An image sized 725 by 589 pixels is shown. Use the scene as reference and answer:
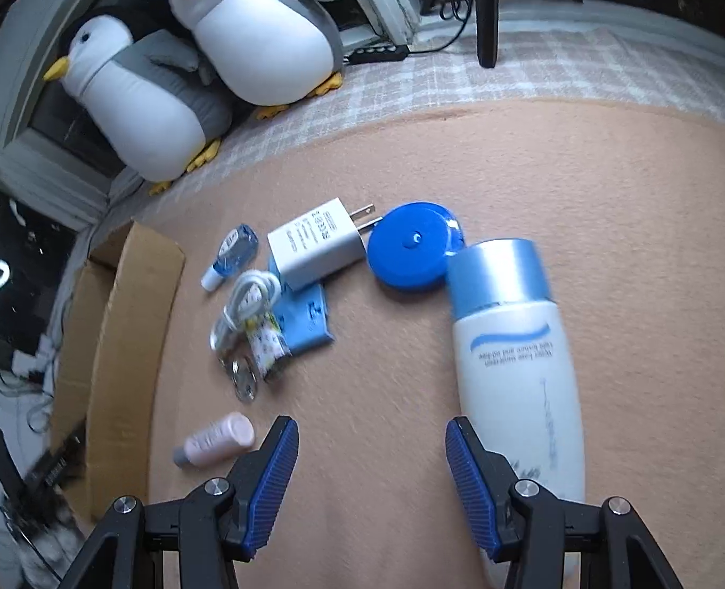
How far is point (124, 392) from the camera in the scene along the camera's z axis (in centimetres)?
19.9

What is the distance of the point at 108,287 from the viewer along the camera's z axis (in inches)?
12.62

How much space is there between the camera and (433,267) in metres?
0.150

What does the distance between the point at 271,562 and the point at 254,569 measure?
1.8 centimetres

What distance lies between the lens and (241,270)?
23.1 centimetres

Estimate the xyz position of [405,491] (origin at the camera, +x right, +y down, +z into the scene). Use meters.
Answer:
(0.019, 0.088, 0.128)

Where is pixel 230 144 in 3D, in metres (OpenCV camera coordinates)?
(-0.155, -0.183, 0.340)

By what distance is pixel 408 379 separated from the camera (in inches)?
5.85

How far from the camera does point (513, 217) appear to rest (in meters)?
0.157

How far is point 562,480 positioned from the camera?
0.085 metres

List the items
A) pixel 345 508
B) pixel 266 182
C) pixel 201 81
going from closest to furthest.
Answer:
pixel 345 508, pixel 266 182, pixel 201 81

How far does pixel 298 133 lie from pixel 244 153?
7.2 cm

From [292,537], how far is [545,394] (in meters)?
0.148

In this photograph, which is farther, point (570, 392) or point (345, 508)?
point (345, 508)

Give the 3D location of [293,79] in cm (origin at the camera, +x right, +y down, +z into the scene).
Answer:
(-6.7, -21.3, 26.6)

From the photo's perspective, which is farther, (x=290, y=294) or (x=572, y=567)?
(x=290, y=294)

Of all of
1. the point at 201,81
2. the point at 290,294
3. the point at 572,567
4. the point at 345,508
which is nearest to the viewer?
the point at 572,567

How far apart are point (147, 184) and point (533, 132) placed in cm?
56.1

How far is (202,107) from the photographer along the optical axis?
1.002ft

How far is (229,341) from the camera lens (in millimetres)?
190

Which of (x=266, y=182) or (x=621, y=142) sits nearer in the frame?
(x=621, y=142)

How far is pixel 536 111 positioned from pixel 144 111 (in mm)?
384

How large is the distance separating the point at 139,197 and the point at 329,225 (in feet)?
1.569
